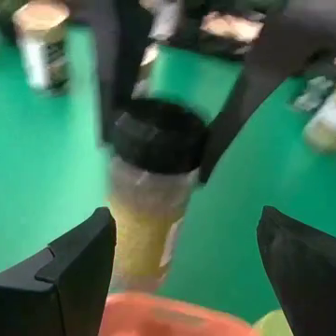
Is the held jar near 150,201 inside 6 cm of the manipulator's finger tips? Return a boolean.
True
